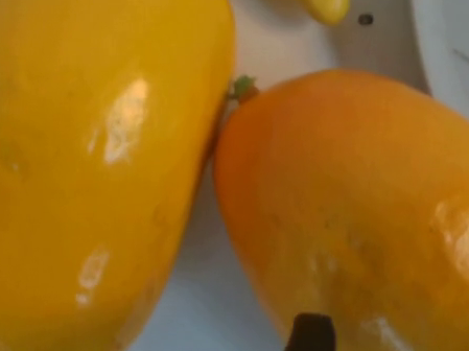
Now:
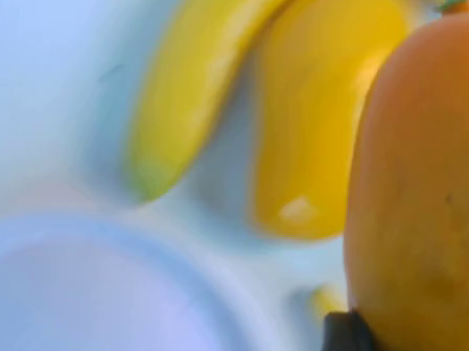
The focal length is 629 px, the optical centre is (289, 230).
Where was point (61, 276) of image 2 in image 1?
out of view
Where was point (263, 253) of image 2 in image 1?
out of view
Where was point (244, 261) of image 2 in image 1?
out of view
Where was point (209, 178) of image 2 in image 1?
out of view
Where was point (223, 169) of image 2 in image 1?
out of view
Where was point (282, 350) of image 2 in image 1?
out of view
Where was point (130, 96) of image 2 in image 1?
out of view
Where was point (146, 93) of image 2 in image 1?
out of view
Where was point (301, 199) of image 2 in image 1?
out of view
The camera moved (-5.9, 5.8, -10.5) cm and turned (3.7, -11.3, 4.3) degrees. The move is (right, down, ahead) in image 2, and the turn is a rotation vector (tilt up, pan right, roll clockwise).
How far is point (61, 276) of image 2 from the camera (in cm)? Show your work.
In image 1: out of view, so can't triangulate
Depth by eye ≈ 30.7 cm
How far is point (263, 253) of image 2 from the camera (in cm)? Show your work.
In image 1: out of view, so can't triangulate
Depth by eye ≈ 30.0 cm
